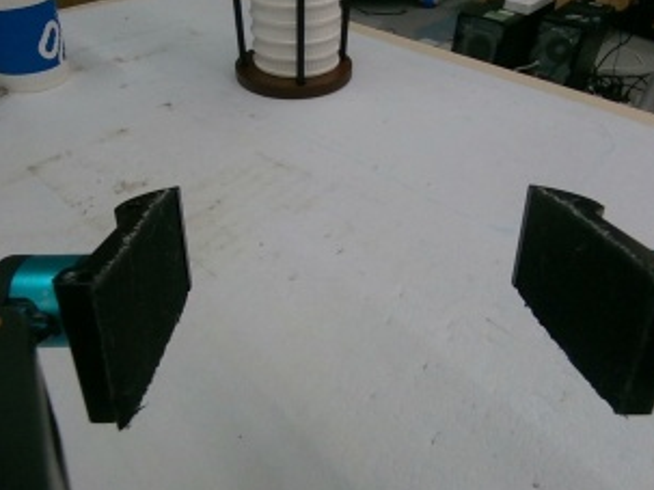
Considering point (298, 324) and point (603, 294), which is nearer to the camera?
point (603, 294)

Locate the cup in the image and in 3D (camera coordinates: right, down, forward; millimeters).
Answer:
(7, 33), at (-253, -168, 361)

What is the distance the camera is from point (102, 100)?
0.39 m

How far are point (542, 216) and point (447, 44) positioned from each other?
8.097 ft

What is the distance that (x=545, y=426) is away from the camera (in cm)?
18.9

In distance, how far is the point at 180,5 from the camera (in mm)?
591

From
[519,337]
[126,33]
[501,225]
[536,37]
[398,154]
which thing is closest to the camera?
[519,337]

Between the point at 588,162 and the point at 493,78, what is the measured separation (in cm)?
14.4

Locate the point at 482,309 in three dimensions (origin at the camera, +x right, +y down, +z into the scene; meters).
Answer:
(0.076, 0.032, 0.232)

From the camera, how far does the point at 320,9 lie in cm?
37.1

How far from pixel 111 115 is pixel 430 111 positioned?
0.848 ft

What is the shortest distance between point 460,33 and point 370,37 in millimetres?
1238

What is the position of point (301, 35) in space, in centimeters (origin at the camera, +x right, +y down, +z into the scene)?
(-2.0, -16.4, 36.5)

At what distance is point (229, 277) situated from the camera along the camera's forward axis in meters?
0.24

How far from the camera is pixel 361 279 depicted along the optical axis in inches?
9.64

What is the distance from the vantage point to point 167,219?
100 millimetres

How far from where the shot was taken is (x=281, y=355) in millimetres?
210

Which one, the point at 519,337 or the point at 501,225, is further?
the point at 501,225
